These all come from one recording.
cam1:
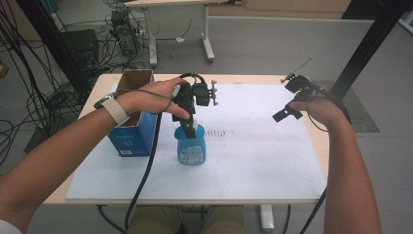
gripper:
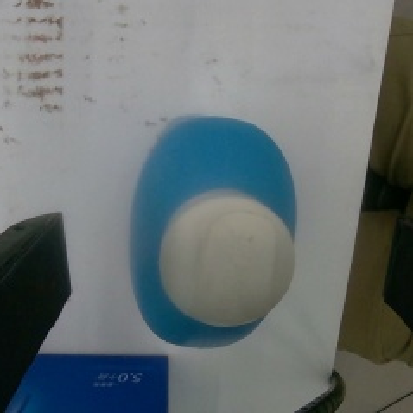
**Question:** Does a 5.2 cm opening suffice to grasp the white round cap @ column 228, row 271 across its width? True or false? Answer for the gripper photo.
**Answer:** True

